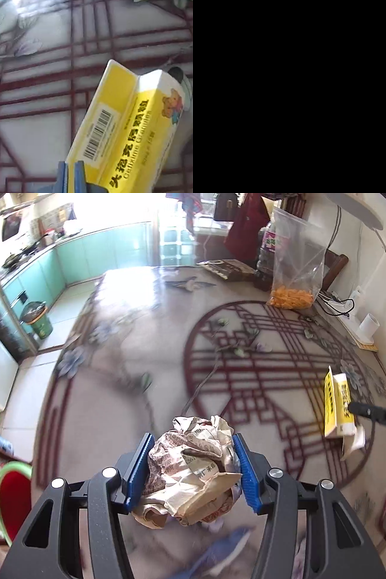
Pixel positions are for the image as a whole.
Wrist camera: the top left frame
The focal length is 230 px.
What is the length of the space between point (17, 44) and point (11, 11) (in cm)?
7.7

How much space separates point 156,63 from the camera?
0.209 m

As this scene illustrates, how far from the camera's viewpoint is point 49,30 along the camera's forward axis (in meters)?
0.261

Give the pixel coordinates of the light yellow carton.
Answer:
[128, 145]

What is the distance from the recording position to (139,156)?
13.4 centimetres

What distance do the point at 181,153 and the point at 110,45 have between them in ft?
0.416

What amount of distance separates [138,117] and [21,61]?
6.38 inches

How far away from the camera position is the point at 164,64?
0.207m

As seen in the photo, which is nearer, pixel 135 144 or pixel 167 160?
pixel 135 144

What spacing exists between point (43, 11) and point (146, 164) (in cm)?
23.4

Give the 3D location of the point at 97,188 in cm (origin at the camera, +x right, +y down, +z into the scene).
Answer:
(0.1, 4.0, 9.4)

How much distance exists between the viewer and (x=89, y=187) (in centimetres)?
9.4

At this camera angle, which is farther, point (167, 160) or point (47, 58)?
point (47, 58)

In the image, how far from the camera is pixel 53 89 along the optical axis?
22.2cm

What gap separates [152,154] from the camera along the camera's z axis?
5.43 inches

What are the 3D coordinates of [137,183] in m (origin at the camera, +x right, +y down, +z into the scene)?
(0.026, 0.053, 0.131)

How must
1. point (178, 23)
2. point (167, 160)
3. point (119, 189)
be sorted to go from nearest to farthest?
point (119, 189)
point (167, 160)
point (178, 23)

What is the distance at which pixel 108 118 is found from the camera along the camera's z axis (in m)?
0.152
